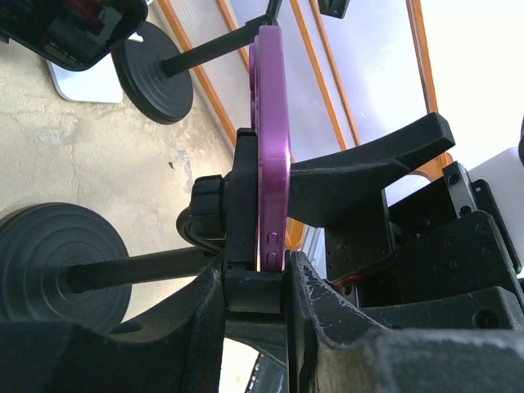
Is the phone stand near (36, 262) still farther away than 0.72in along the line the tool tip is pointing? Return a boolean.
true
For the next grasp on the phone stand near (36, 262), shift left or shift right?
left
